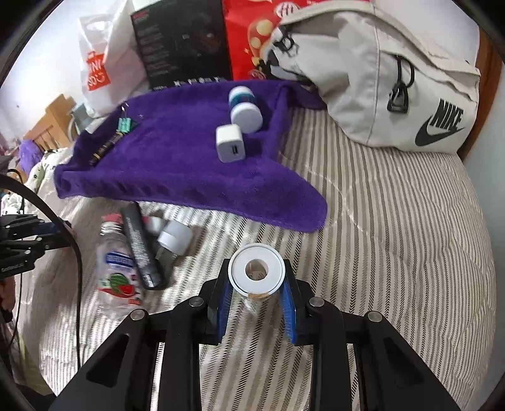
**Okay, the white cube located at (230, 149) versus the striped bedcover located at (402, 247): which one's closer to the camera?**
The striped bedcover

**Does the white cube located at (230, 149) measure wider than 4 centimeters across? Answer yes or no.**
No

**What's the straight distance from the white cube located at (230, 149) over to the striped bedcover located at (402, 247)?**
188 millimeters

